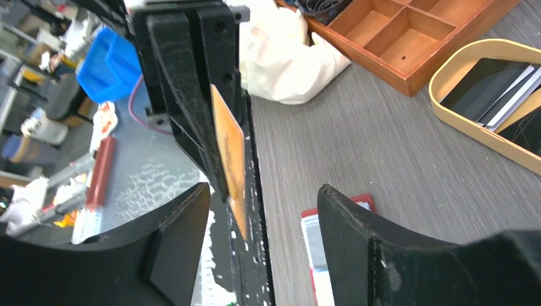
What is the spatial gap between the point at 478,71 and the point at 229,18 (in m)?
0.332

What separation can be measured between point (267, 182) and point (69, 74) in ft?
6.525

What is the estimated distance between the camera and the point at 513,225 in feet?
0.930

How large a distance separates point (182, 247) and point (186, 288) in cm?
1.8

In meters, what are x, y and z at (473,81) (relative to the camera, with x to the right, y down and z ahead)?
(0.253, -0.092, 0.335)

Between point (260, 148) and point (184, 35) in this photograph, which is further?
point (260, 148)

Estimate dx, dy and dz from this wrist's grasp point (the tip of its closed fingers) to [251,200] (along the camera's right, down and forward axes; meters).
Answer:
(-0.023, 0.057, 0.321)

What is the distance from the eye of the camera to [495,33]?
357mm

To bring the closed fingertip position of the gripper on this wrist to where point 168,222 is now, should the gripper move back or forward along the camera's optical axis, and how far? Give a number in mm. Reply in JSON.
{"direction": "back", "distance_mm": 59}

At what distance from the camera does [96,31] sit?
1.071m

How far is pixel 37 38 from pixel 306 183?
427.5 centimetres

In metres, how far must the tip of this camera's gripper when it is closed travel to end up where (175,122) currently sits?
0.098

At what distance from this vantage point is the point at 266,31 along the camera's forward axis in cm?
44.8

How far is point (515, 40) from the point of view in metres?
0.342

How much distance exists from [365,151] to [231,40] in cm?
28.3

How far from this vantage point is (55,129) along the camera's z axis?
306.1 centimetres

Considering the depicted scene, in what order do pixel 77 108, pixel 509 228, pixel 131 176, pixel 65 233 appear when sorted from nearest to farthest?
pixel 509 228 → pixel 131 176 → pixel 65 233 → pixel 77 108

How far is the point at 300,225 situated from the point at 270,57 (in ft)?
0.862

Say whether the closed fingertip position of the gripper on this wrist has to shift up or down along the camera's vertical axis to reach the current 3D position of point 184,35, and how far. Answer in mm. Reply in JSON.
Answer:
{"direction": "up", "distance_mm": 90}

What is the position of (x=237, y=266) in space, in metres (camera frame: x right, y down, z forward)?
(-0.047, 0.175, 0.438)

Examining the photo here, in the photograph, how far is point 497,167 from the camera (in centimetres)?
30.8

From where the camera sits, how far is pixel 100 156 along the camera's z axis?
29.82 inches

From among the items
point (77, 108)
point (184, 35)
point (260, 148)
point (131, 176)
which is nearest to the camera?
point (184, 35)

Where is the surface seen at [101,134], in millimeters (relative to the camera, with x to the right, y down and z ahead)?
(-503, -66, 830)

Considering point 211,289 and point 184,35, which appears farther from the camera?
point 211,289

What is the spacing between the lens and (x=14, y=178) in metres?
2.784

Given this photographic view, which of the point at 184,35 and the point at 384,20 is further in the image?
the point at 384,20
